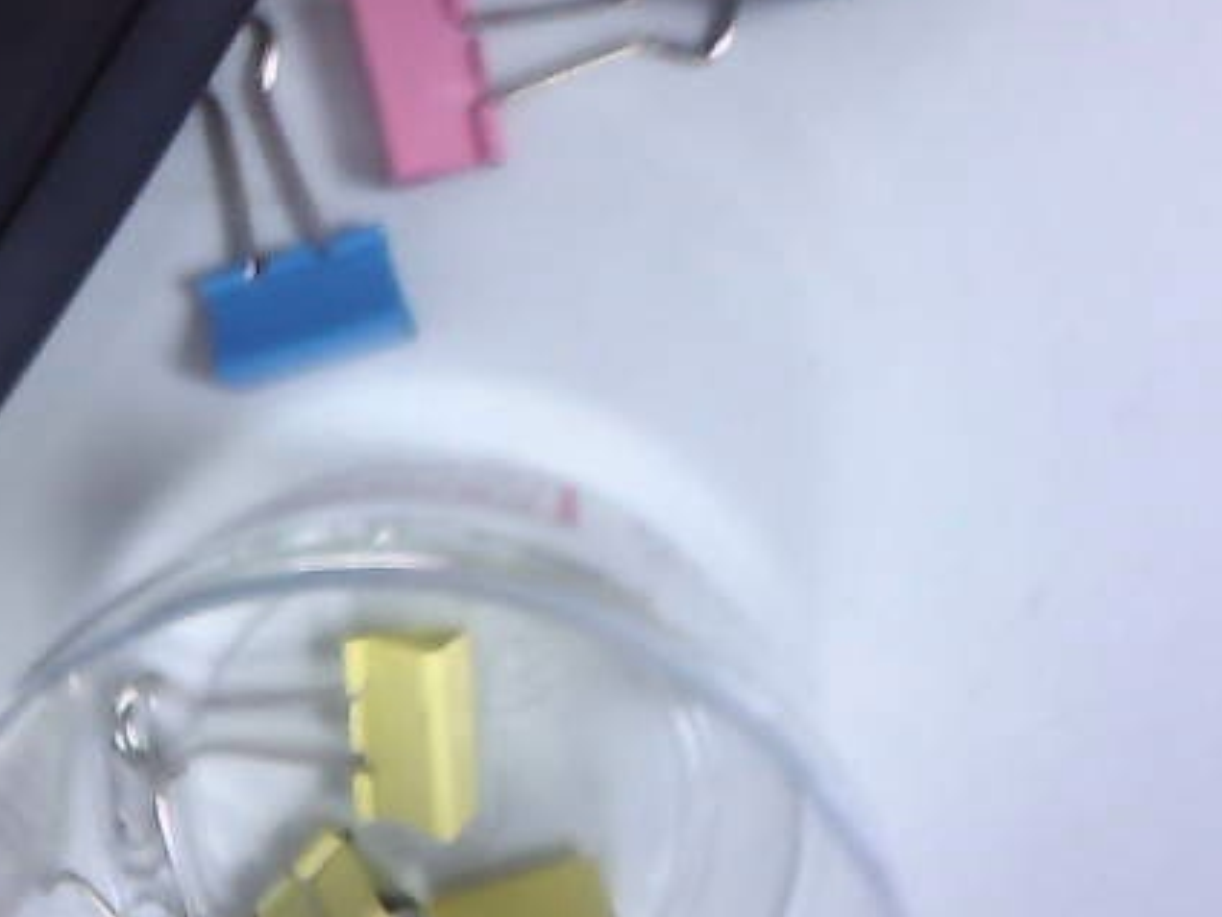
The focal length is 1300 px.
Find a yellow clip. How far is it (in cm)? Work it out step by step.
Location: (404, 679)
Edge pixels: (408, 637), (414, 827)
Size in the image = √((414 - 408)² + (827 - 637)²) = 190 px
Physical size ≈ 2.6 cm
Depth = focal length · physical size / size in the image = 1300 · 2.6 / 190 = 17.8 cm
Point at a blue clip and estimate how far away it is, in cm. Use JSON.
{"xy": [309, 304], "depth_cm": 16.5}
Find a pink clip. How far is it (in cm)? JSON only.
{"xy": [410, 15], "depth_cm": 16.1}
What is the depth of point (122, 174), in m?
0.159
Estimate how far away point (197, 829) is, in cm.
18.0
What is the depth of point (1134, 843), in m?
0.170
